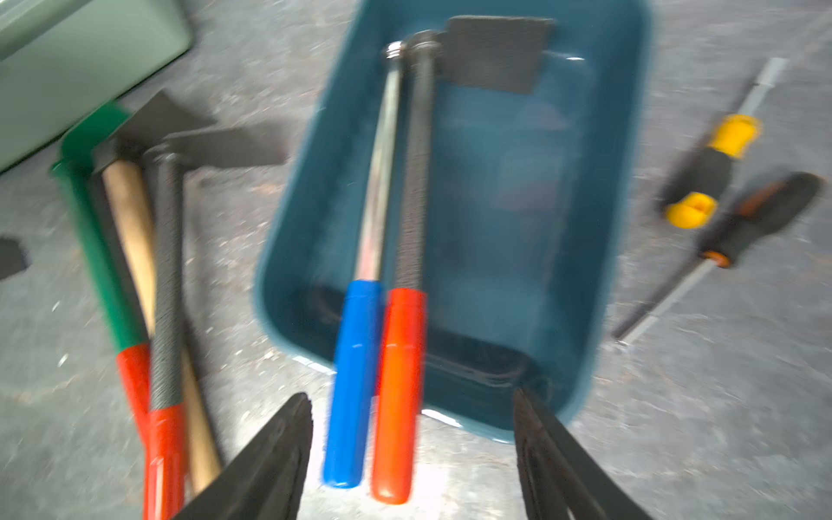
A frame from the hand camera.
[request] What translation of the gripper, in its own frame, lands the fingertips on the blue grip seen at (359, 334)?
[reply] 3.4 cm left; 4.1 cm down; 8.5 cm forward
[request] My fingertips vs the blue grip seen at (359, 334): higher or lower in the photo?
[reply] lower
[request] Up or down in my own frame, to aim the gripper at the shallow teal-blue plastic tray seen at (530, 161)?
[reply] up
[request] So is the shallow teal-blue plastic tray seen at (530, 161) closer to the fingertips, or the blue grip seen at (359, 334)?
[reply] the blue grip
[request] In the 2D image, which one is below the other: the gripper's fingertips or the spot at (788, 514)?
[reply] the spot at (788, 514)
